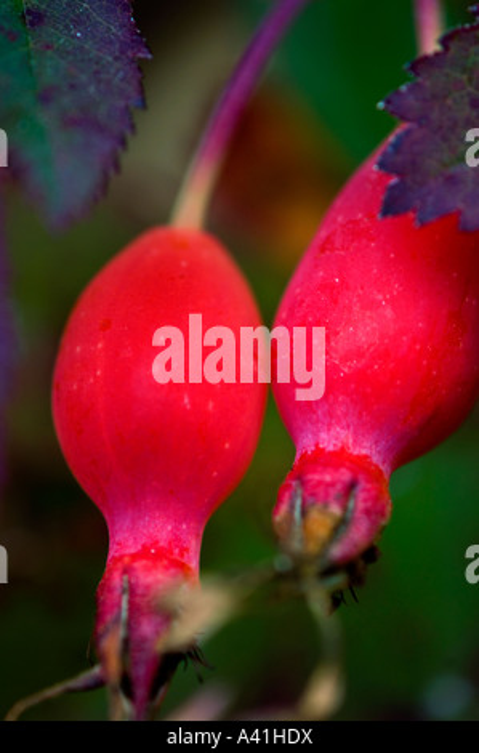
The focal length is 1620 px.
Less than 1.9 inches from the camera: is that where the plump red fruit @ x=154, y=425 is? Yes or no?
No.

Less than 2 inches from the camera: is that where the spot at x=354, y=468 is? Yes or no?
No.

Less than 1.9 inches from the camera: is that where the spot at x=76, y=132 is? Yes or no?
No.

Less than 8 inches from the camera: is that where the spot at x=154, y=393 is? Yes or no?
Yes.

Less than 6 inches from the camera: is that where the spot at x=433, y=393 is? Yes or no?
Yes.

So how far is the spot at x=76, y=132 from the plump red fruit @ x=154, y=425, in inches? Number only.
0.8

Estimate, in the real 3D scene, the distance from the spot at x=433, y=393 to the spot at x=154, y=393. Answer in inches. Number only.
0.6

